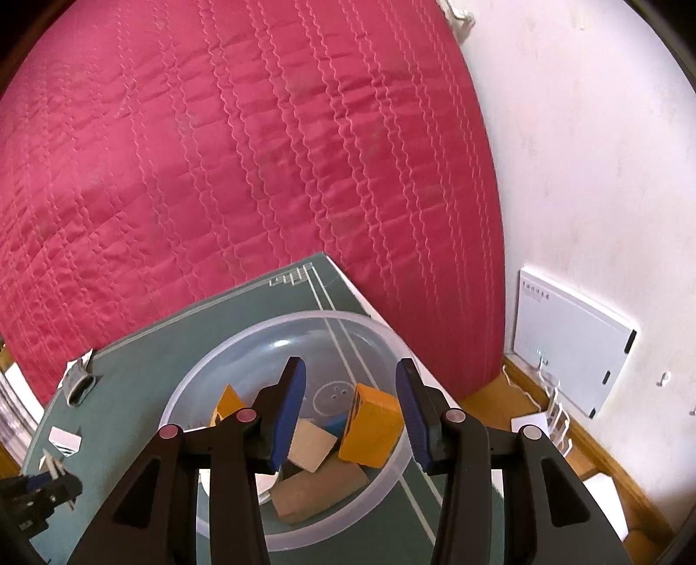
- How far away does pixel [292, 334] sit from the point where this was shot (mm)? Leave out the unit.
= 274
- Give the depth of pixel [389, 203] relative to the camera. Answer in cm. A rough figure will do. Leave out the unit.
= 54
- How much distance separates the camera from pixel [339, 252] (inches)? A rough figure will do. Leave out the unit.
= 22
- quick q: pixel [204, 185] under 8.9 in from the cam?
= nope
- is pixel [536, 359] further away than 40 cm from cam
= yep
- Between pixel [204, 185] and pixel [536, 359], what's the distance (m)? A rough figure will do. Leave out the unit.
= 1.00
